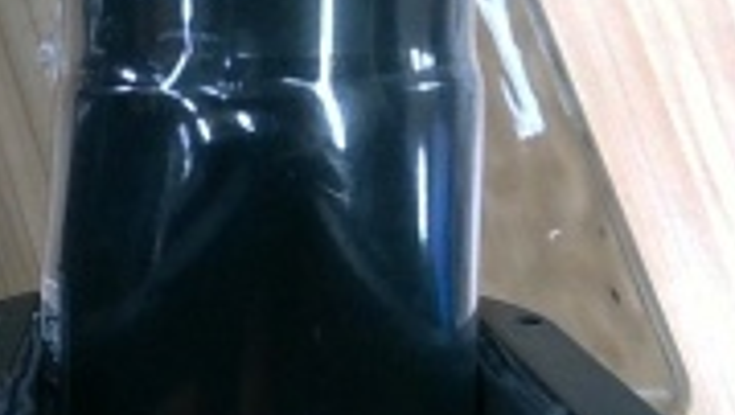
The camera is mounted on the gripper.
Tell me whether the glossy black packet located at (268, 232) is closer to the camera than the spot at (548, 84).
Yes.
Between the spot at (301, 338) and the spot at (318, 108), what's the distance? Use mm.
It comes to 19 mm.
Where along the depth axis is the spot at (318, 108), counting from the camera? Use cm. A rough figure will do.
About 7 cm from the camera.
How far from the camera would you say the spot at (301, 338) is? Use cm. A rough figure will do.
Approximately 7 cm.
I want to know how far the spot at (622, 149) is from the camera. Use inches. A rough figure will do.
12 in or so.
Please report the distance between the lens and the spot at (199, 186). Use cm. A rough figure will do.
Roughly 7 cm.
